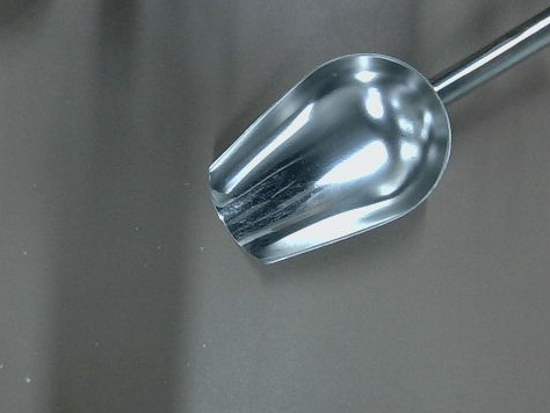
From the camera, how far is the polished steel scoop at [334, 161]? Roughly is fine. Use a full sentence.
The camera sees the polished steel scoop at [334, 161] at a depth of 13 in.
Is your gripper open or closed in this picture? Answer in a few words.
Can't tell; no gripper is clearly visible.
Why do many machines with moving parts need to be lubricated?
Lubrication reduces friction between moving parts, which limits wear and heat.
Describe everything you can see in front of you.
A shiny metal scoop lies on a plain grey-brown surface, with its open end pointing to the lower left and its handle running out of view at the upper right. The surface has a few small light specks and some soft, darker bands of shadow. Bright reflections show on the inside of the scoop.
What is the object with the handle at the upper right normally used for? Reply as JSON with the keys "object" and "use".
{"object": "scoop", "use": "scooping up and transferring loose material such as ice, flour or grain"}
